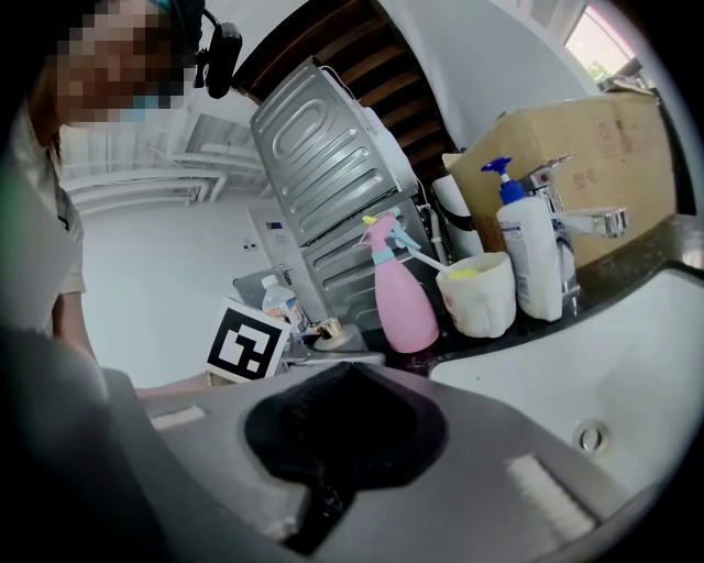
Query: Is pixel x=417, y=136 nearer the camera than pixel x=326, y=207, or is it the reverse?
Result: pixel x=326, y=207
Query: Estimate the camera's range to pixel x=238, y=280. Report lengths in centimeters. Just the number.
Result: 157
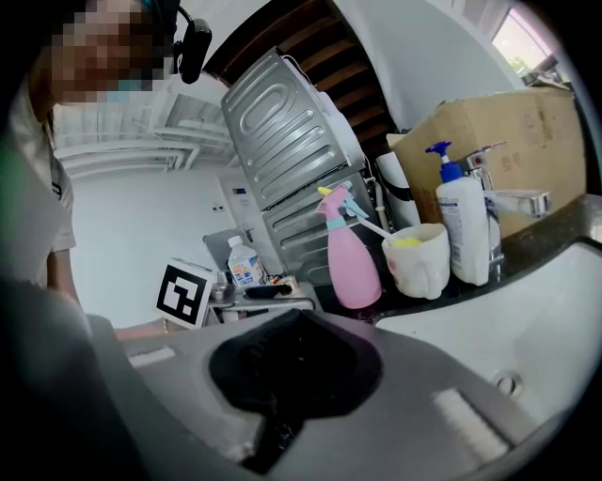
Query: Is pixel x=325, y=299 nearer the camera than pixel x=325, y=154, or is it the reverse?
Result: pixel x=325, y=299
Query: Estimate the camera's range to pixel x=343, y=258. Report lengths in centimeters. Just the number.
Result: 22
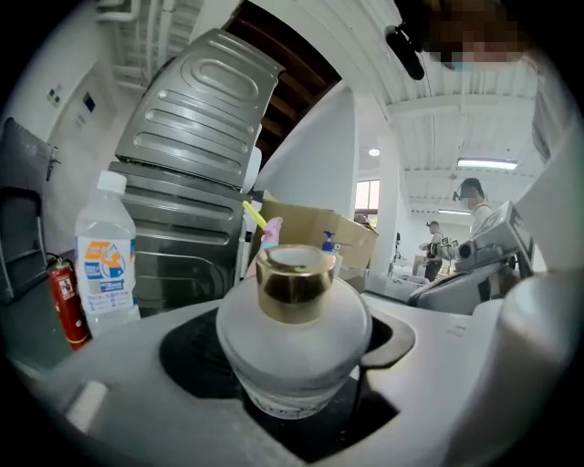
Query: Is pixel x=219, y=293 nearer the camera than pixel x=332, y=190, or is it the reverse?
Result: pixel x=219, y=293
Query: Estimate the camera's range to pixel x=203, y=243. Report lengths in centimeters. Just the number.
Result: 43
